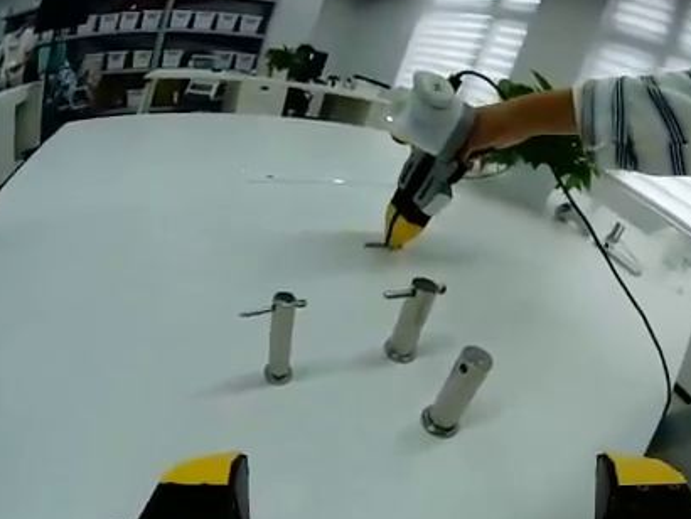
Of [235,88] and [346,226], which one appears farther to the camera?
[235,88]

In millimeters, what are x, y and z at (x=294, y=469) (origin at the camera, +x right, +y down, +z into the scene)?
(-33, 112, 170)

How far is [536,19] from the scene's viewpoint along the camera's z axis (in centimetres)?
233.2

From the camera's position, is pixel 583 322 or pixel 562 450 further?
pixel 583 322

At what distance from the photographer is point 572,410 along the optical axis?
24.0cm

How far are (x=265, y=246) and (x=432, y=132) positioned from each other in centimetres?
19.9

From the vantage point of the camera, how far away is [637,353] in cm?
34.6

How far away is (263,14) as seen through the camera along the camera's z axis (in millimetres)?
4154

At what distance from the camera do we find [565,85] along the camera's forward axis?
2.202 m

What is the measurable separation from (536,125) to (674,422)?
350 millimetres

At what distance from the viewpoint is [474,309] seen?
1.145 feet

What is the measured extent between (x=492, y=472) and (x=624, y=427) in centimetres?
16.9

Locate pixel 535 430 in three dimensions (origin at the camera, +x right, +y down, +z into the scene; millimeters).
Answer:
(139, 127, 217)

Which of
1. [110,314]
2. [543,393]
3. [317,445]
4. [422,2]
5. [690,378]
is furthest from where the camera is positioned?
[422,2]

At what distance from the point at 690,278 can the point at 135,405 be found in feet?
5.532

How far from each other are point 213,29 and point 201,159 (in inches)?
188.22

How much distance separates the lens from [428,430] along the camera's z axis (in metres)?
0.207

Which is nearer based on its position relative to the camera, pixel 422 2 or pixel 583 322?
pixel 583 322

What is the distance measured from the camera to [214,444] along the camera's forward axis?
6.79 inches

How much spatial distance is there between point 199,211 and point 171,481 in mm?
371

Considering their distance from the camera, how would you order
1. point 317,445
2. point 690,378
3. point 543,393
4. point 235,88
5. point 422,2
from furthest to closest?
point 422,2
point 235,88
point 690,378
point 543,393
point 317,445

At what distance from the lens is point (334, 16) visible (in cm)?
470.9

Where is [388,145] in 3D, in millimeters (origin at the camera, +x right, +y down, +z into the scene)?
(117, -339, 1021)
